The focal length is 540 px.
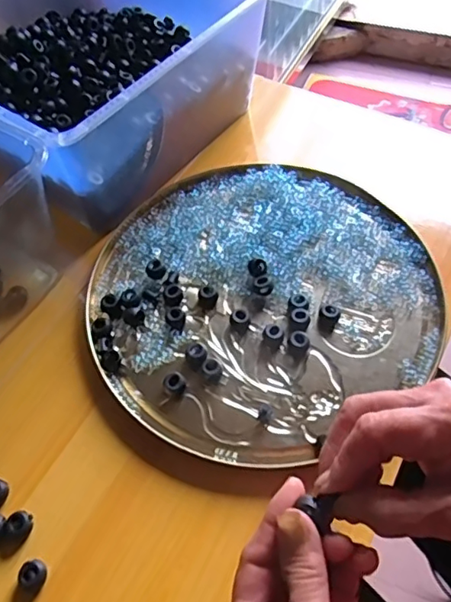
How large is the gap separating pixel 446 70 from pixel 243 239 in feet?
4.101

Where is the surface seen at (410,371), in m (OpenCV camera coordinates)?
(0.144, 0.054, 0.431)

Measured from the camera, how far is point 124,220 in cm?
53.0

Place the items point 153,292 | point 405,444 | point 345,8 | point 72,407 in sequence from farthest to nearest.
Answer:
point 345,8 → point 153,292 → point 72,407 → point 405,444

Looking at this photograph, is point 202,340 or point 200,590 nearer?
point 200,590

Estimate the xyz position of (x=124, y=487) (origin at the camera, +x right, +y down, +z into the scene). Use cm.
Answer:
(-7.3, 13.3, 40.3)

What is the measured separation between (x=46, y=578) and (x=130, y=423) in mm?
110

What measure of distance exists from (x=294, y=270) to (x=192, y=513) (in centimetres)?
21.3

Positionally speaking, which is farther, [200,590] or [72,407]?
[72,407]

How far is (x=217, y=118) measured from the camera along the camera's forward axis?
0.580m

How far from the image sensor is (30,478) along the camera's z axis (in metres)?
0.404

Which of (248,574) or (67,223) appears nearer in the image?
(248,574)

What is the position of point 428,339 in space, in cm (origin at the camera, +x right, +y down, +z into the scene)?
(16.5, 3.0, 44.8)

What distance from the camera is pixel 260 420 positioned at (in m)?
0.418

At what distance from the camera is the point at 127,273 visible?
48.7 cm

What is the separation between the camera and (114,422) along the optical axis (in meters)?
0.413

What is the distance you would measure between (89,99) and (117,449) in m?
0.348

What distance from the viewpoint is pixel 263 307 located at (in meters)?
0.473

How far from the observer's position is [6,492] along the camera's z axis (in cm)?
39.6

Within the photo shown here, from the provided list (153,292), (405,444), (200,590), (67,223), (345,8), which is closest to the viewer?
(405,444)

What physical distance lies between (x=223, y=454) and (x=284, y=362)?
0.088 m

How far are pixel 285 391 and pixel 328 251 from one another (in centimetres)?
13.8

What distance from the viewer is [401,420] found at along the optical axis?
0.278 meters
